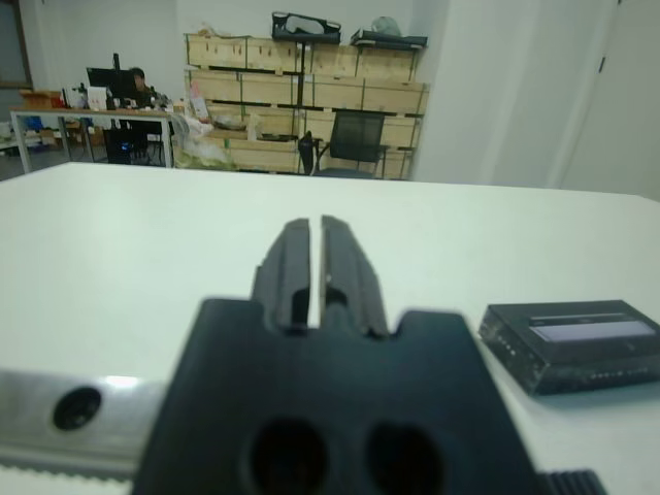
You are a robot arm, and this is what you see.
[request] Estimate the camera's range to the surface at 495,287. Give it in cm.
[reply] approximately 27.5 centimetres
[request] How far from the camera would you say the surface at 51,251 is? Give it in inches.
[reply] approximately 11.1 inches
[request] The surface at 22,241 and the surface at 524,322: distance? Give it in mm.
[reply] approximately 440 millimetres
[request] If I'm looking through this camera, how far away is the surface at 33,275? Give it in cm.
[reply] approximately 24.5 centimetres
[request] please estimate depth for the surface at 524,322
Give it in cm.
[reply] approximately 19.0 centimetres
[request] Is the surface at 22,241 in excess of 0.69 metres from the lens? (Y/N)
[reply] N
